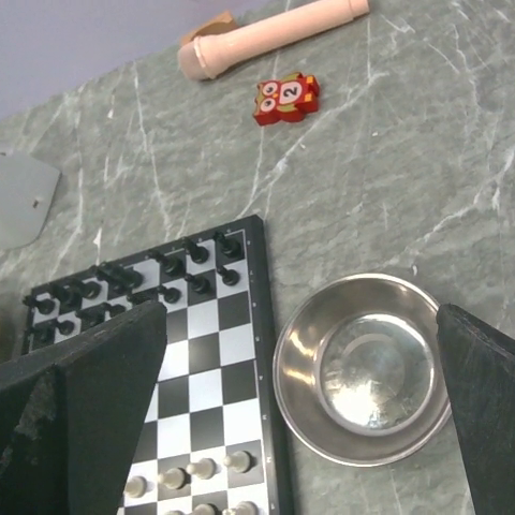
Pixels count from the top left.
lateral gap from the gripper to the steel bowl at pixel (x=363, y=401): 42 millimetres right.
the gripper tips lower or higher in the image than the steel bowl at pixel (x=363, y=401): Higher.
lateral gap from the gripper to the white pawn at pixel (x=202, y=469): 83 millimetres left.
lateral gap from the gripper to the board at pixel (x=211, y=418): 80 millimetres left.
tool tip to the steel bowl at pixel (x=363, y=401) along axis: 65 millimetres.
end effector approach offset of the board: 61 millimetres.
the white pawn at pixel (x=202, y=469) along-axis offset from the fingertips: 22 millimetres.
